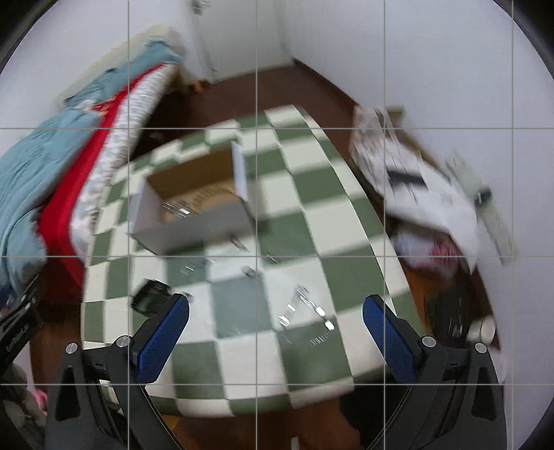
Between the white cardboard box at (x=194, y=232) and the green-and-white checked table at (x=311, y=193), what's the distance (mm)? Measured in 3D, the distance from the white cardboard box at (x=194, y=232) to the green-and-white checked table at (x=311, y=193) is 188 millimetres.
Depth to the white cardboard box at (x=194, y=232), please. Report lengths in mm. Along the camera's viewing axis, the white cardboard box at (x=194, y=232) is 289 millimetres out.
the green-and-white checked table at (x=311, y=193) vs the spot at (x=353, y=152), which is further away Comparing the green-and-white checked table at (x=311, y=193) with the spot at (x=353, y=152), the object at greater depth is the spot at (x=353, y=152).
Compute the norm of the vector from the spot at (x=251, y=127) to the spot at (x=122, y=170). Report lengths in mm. Between the spot at (x=251, y=127) and the spot at (x=122, y=170), the distance is 379 millimetres.
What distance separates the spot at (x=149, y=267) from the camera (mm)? The spot at (x=149, y=267) is at a depth of 307 millimetres.
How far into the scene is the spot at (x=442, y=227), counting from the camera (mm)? The distance from the camera to the spot at (x=442, y=227) is 456 millimetres.
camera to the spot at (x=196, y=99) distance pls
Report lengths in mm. From where the picture was taken, the spot at (x=196, y=99) is about 1638 millimetres away.
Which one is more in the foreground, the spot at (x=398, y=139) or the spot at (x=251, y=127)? In the comparison between the spot at (x=398, y=139) and the spot at (x=251, y=127), the closer to the camera is the spot at (x=251, y=127).
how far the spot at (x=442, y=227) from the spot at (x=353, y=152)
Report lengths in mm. As the crow flies, the spot at (x=442, y=227) to the spot at (x=353, y=152) is 447 millimetres.
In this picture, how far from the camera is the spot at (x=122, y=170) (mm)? The spot at (x=122, y=170) sits 469 millimetres from the camera.
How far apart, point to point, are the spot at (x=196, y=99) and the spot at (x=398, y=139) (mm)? The spot at (x=398, y=139) lies at a distance from the spot at (x=196, y=99) of about 1802 millimetres.
